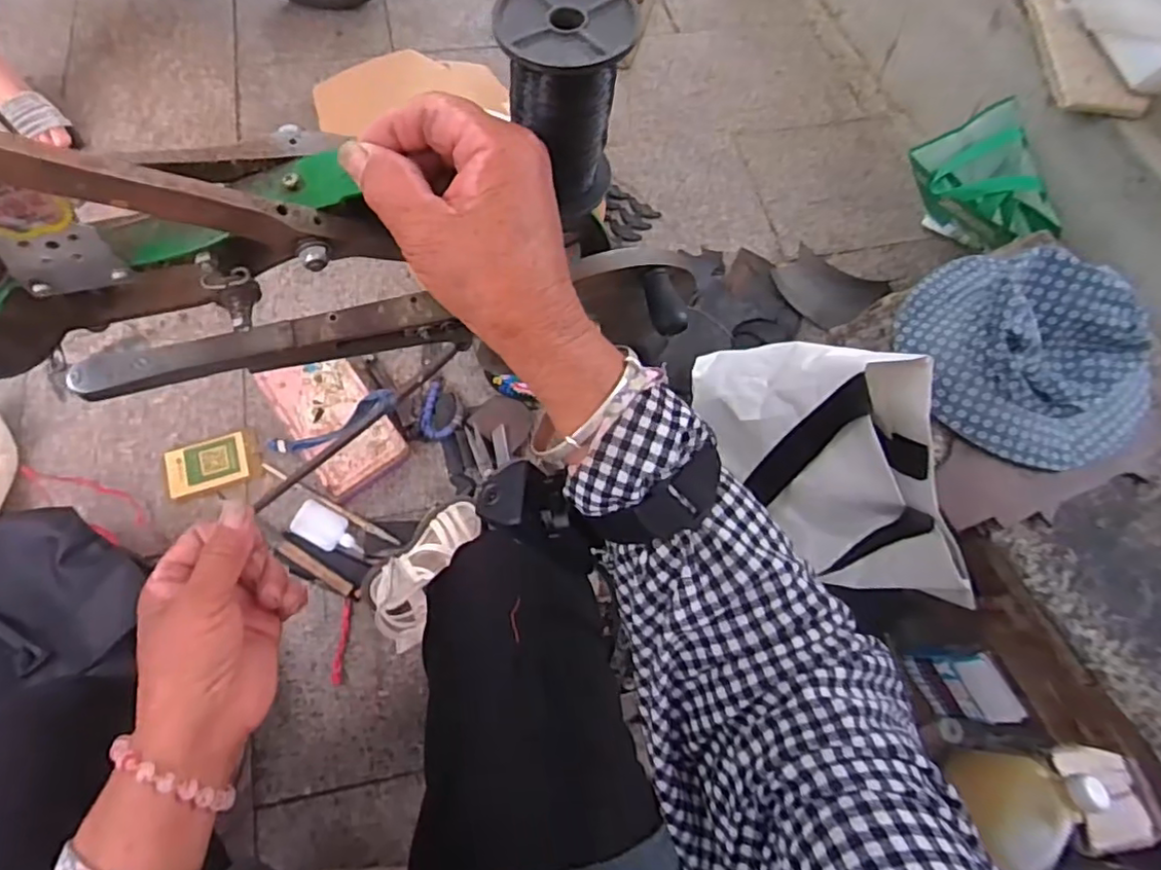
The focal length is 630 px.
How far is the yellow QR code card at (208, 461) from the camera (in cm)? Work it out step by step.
Opposite edges: (165, 478), (251, 454)
Physical span ≈ 12.3 cm
Span in pixels = sqrt((251 - 165)^2 + (478 - 454)^2) = 89 px
Distance from the camera = focal length * physical span / span in pixels = 630 * 12.3 / 89 = 87.1 cm
